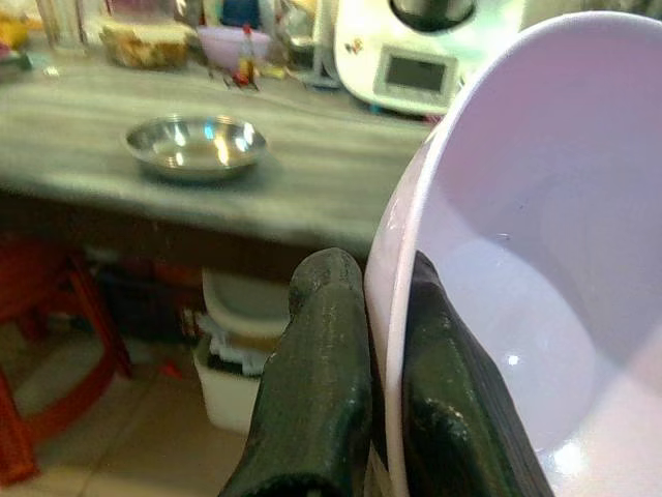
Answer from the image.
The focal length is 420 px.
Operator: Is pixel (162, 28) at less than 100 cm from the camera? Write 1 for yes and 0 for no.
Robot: 1
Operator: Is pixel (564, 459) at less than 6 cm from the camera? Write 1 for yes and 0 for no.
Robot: 0
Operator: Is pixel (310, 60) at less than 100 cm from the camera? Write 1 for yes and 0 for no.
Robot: 1
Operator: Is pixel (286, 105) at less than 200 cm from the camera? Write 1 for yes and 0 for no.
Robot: 1
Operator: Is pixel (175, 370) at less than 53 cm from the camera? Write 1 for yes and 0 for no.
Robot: 0
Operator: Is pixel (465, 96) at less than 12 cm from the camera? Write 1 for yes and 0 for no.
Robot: 1
